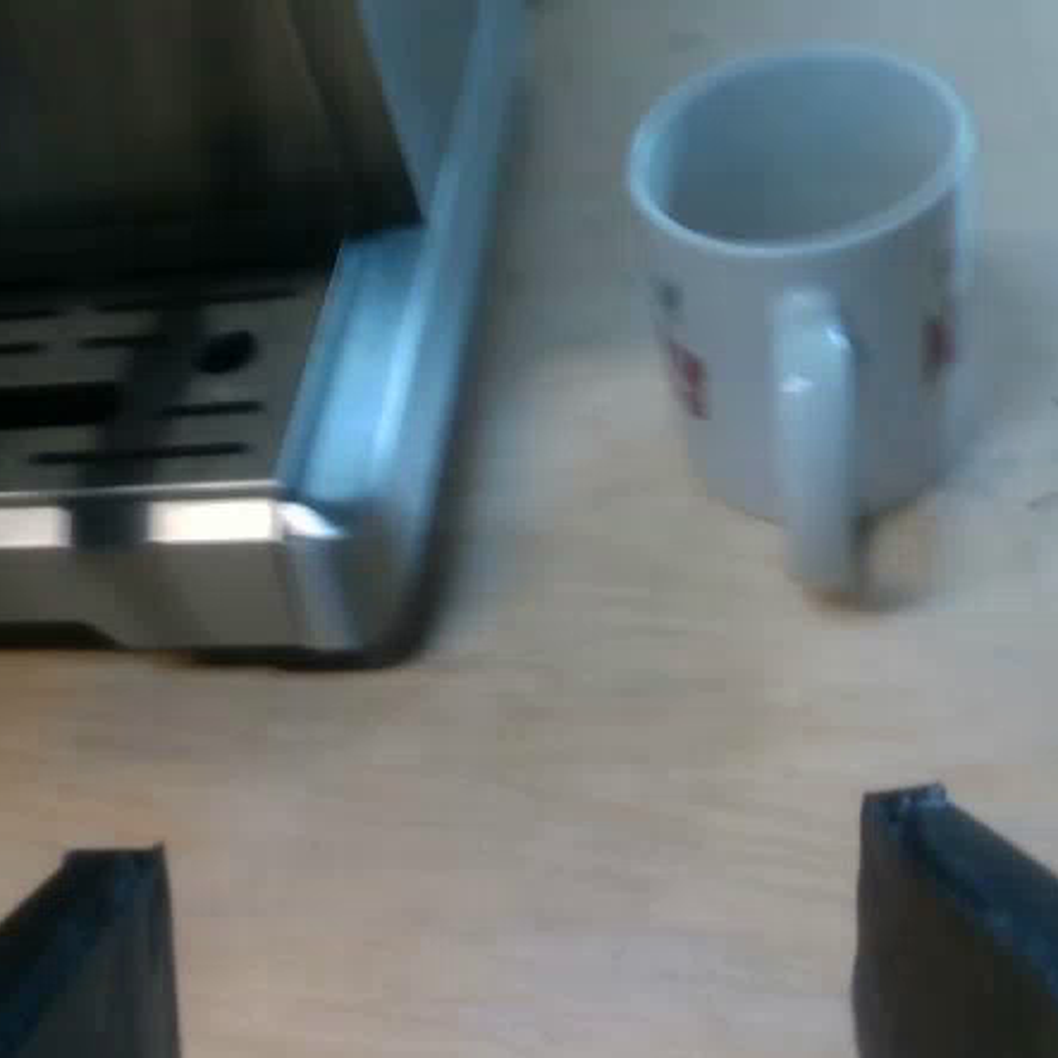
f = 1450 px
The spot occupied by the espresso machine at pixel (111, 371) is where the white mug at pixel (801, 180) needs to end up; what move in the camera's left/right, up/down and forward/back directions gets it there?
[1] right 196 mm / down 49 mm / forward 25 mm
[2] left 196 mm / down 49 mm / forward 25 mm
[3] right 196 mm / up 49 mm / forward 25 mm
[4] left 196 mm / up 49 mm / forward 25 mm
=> 2
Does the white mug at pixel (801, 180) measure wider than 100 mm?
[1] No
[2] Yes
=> 1
